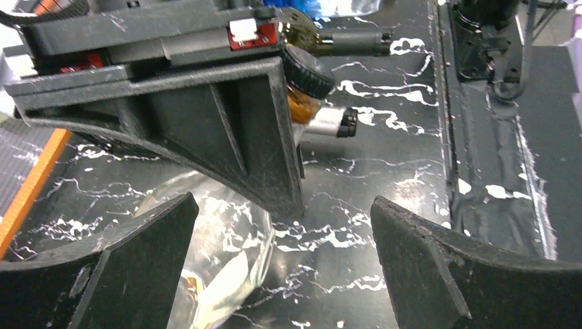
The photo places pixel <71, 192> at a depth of 35.5cm.
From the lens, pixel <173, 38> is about 10.7cm away.
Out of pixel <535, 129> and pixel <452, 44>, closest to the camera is pixel <535, 129>.
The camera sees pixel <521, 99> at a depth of 31.5cm.
